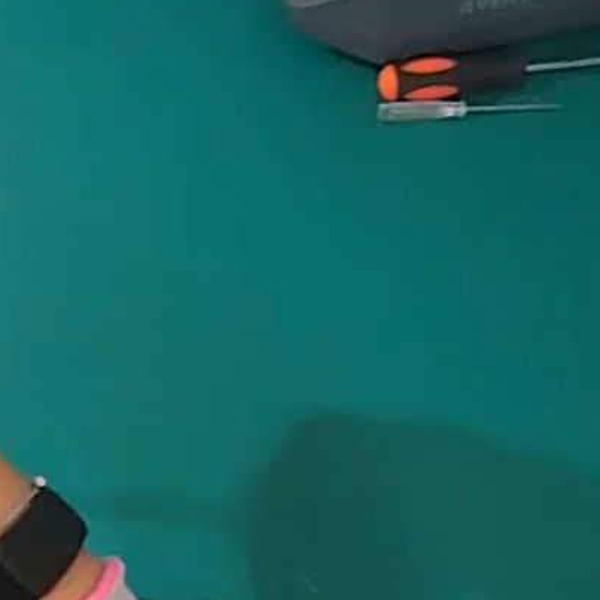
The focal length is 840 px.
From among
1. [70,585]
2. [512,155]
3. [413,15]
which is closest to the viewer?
[70,585]

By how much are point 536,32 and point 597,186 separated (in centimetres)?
12.0

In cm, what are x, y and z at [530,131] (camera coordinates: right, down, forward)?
(15.3, -11.1, 55.5)

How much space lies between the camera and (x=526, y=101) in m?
0.542

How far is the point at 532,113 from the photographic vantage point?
1.793 ft

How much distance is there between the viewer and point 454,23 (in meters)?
0.511

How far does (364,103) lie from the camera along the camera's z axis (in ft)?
1.941

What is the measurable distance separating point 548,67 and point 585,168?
7.9 cm

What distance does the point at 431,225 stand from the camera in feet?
2.065

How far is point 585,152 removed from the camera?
0.568 metres

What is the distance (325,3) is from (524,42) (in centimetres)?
12.9

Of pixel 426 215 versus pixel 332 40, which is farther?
pixel 426 215

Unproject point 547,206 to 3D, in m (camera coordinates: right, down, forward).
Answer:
(0.176, -0.067, 0.596)

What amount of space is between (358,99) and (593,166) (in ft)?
0.554

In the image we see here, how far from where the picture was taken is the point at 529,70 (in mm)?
535

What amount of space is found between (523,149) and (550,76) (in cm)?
5.0

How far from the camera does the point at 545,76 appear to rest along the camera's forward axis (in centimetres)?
54.1

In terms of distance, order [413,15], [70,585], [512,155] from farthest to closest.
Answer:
[512,155] → [413,15] → [70,585]

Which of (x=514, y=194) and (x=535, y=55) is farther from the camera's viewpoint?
(x=514, y=194)

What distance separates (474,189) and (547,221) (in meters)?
0.059

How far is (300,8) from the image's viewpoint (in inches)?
20.72

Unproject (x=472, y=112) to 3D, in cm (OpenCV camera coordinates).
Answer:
(11.0, -11.9, 53.4)

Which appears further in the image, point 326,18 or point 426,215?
point 426,215
